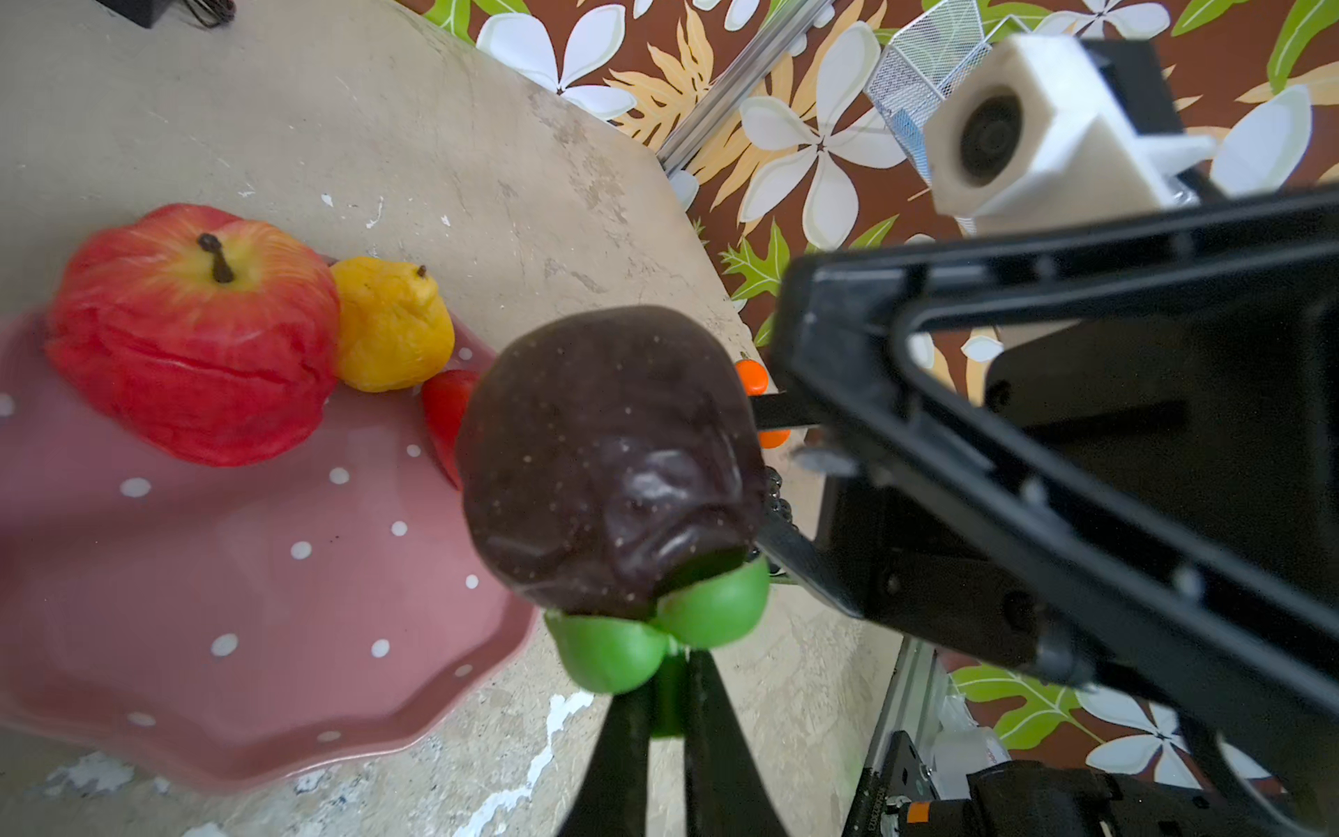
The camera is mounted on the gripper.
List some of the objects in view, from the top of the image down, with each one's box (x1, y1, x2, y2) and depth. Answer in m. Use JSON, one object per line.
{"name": "red toy apple", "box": [46, 204, 339, 466], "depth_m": 0.129}
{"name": "yellow toy fruit", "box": [331, 257, 455, 393], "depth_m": 0.198}
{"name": "pink polka dot plate", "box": [0, 314, 537, 792], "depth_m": 0.176}
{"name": "red toy tomato", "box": [421, 370, 480, 490], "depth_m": 0.220}

